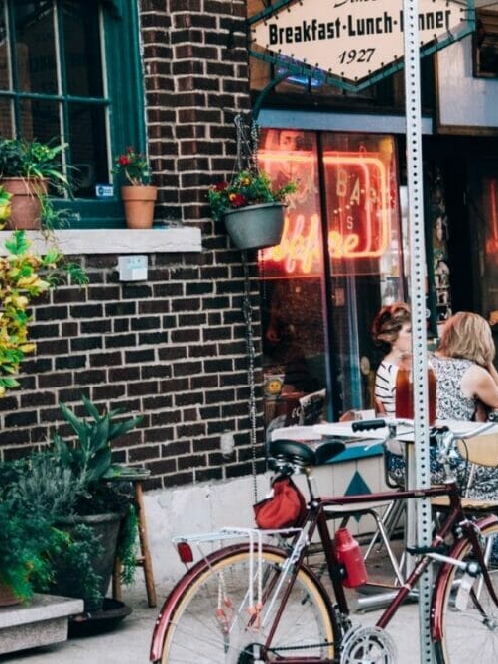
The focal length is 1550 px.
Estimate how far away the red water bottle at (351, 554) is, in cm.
593.0
